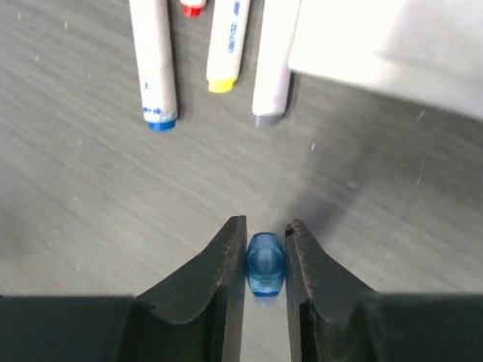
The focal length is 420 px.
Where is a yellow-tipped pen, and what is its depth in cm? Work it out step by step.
Location: (232, 14)
Opposite edges: (213, 11), (247, 15)
Size in pixels = √((247 - 213)² + (15 - 11)²) = 34 px
True size ≈ 1.3 cm
Distance from the camera = focal length × true size / size in pixels = 420 × 1.3 / 34 = 16.1 cm
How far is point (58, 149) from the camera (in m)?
0.277
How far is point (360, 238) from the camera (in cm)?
17.5
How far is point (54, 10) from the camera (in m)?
0.220
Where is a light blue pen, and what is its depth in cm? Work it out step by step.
Location: (265, 267)
Opposite edges: (265, 232), (265, 298)
Size in pixels = 298 - 232 = 66 px
True size ≈ 2.0 cm
Distance from the camera = focal length × true size / size in pixels = 420 × 2.0 / 66 = 12.7 cm
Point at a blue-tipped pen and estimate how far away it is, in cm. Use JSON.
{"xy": [149, 33], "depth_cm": 17.3}
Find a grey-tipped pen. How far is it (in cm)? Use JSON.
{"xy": [276, 43], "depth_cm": 14.7}
